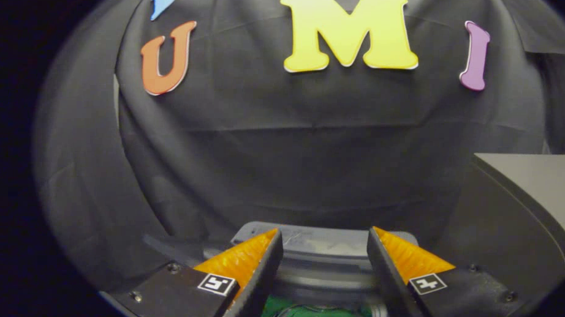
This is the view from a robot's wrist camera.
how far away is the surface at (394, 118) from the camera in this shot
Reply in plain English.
Maybe 0.464 m.
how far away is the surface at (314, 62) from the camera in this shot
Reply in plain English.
Maybe 0.450 m.
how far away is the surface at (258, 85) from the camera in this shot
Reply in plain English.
Maybe 0.527 m.
